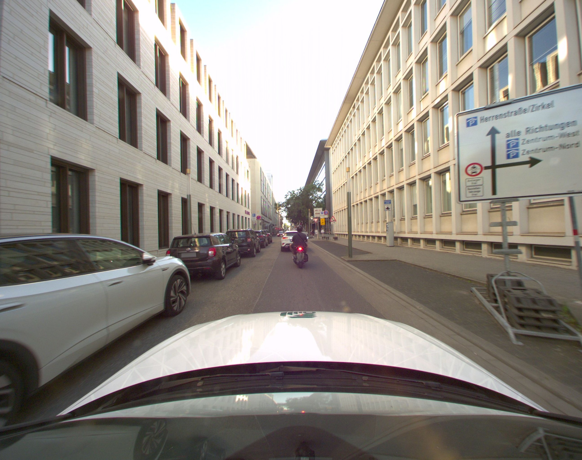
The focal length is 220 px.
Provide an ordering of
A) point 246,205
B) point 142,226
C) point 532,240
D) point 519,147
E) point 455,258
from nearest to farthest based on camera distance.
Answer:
point 519,147, point 532,240, point 455,258, point 142,226, point 246,205

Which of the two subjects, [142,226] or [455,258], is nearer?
[455,258]

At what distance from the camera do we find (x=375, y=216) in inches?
731

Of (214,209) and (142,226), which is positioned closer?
(142,226)

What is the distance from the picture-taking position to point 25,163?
5.42 metres

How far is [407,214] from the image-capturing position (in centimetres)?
1339

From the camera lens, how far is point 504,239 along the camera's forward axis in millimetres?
7359

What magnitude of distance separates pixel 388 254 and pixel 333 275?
5201mm

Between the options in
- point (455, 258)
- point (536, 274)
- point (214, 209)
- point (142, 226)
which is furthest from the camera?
point (214, 209)

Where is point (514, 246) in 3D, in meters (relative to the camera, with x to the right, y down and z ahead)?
(7.36, 0.59, 7.30)

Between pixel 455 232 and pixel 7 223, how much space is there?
1437cm

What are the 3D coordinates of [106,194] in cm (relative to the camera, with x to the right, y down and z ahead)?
(-677, -120, 781)

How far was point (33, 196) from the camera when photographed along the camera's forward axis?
5.57m

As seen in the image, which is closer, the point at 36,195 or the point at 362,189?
the point at 36,195

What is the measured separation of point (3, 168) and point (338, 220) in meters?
30.8

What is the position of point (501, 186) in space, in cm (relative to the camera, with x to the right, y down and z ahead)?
(351, -71, 370)

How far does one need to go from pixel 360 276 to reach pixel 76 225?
963 cm

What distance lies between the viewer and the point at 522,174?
3.56m

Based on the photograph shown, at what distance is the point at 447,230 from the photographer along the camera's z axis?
10340mm

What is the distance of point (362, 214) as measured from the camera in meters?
22.1

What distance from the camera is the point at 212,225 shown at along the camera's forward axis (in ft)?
63.3

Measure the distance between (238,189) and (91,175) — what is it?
21.9 meters

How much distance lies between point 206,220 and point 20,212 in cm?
1201
